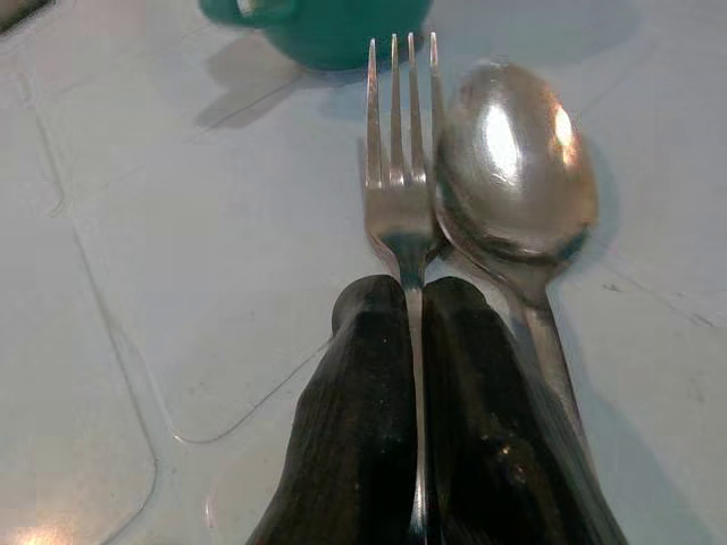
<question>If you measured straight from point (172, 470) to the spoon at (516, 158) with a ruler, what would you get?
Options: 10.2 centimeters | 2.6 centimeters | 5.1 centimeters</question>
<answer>10.2 centimeters</answer>
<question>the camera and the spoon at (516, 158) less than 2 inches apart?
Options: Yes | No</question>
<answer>No</answer>
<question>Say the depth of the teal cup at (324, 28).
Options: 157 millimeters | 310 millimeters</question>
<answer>157 millimeters</answer>
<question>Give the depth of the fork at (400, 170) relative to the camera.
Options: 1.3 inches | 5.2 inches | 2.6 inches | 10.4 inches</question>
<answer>5.2 inches</answer>
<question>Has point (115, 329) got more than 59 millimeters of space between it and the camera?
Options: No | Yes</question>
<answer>Yes</answer>
